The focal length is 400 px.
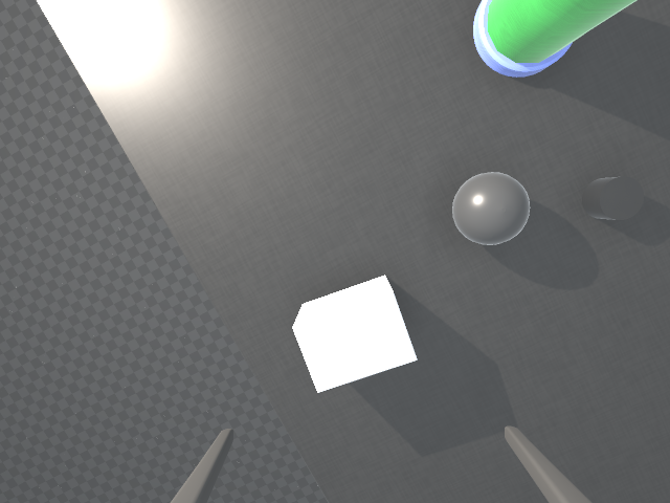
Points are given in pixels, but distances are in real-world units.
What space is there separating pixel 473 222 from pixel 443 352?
152 mm

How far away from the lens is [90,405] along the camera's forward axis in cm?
131.7

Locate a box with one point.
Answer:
[353, 334]

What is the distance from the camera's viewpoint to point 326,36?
38.4cm

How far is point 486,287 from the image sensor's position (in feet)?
1.348

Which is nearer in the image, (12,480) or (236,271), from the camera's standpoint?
(236,271)

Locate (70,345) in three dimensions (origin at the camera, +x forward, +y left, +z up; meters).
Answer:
(1.291, 0.858, -0.304)

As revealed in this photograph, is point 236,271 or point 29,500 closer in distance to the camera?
point 236,271

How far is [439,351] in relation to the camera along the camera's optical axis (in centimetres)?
42.2

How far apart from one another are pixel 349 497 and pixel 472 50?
48.7 cm

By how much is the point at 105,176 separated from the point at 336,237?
1090 millimetres

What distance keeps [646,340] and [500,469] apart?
206mm

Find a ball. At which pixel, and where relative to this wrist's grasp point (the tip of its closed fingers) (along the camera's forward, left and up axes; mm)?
[491, 209], offset (193, -120, 101)

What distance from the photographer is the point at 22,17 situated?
1.161 meters

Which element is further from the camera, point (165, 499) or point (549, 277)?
point (165, 499)

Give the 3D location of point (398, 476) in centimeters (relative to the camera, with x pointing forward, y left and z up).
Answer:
(44.2, -7.0, -25.0)

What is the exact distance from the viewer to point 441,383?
0.426 metres

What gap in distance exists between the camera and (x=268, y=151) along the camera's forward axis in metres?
0.400

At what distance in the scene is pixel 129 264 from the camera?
4.098 feet
